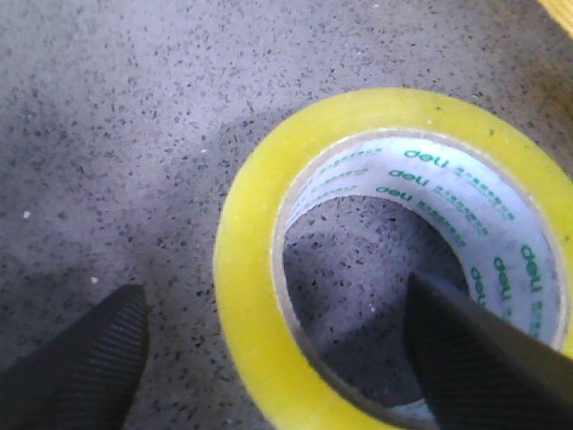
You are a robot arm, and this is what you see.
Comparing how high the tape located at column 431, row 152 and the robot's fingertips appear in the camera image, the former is higher.
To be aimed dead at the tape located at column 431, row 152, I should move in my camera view up.
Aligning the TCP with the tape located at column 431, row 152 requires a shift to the right.
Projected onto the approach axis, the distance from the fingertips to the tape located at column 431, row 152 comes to 3.2 centimeters.
